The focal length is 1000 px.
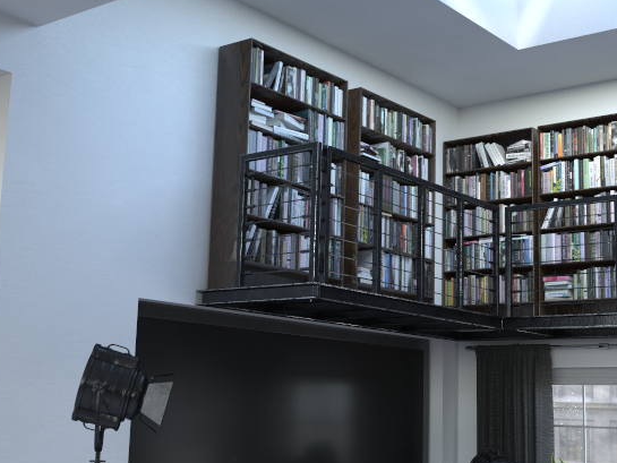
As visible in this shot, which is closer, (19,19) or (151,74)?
(19,19)

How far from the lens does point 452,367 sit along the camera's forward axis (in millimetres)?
8562

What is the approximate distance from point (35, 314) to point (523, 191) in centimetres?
437

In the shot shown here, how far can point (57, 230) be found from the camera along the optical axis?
5500mm

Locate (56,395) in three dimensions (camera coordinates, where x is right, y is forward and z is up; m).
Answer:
(-1.35, 5.41, -0.88)

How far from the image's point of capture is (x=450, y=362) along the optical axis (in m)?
8.54

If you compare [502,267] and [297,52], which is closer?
[297,52]

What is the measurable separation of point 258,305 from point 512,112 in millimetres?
3306

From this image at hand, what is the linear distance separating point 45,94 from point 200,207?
4.24ft

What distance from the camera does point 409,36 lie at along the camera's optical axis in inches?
290

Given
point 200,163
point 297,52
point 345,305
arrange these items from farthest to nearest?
point 297,52 > point 200,163 > point 345,305

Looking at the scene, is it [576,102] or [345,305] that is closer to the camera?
[345,305]

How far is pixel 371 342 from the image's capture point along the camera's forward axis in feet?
25.8

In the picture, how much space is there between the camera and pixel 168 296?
6.09 m

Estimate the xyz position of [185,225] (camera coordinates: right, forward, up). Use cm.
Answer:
(-77, 625, 4)

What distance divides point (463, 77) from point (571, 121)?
3.09 feet

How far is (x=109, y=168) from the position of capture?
19.1ft

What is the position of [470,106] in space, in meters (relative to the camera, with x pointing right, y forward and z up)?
(1.45, 8.97, 1.12)

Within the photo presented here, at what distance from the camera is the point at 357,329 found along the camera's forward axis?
7.74 meters

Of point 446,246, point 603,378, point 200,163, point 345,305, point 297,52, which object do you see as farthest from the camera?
point 446,246

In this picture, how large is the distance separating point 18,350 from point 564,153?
15.4 ft

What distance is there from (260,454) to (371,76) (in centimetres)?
311

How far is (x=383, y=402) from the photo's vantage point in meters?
7.93
